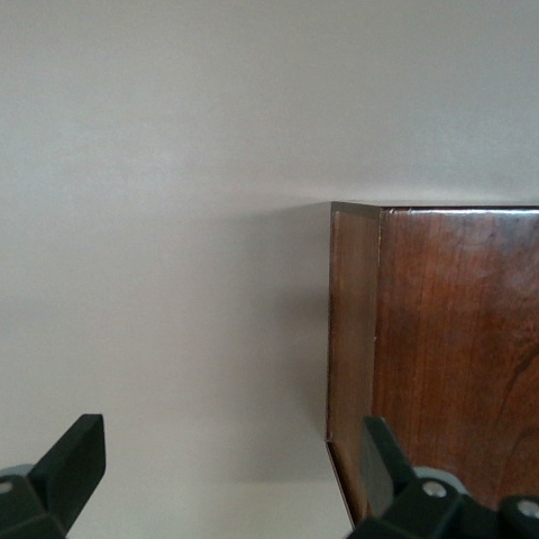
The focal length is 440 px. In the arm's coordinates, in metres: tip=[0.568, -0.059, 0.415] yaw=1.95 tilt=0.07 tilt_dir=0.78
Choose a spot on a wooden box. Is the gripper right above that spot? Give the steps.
Wooden box: at (481, 338)
Where the gripper would land: (243, 274)
Gap right in the image ≈ 0.212 m
Gap up in the image ≈ -0.031 m
Image right, in the arm's axes = (cos(yaw), sin(yaw)) = (cos(1.95), sin(1.95)) = (-0.370, 0.929)
Image up, in the arm's axes = (-sin(yaw), cos(yaw)) = (-0.929, -0.370)
Move = gap right · image right + gap up · image up = 0.212 · (-0.370, 0.929) + (-0.031) · (-0.929, -0.370) = (-0.050, 0.208) m
Target = tip + move = (0.568, -0.059) + (-0.050, 0.208) = (0.518, 0.149) m
Distance to move = √((-0.050)² + 0.208²) = 0.214 m
Lined up (within 0.02 m)? 0.214 ≥ 0.02, so no
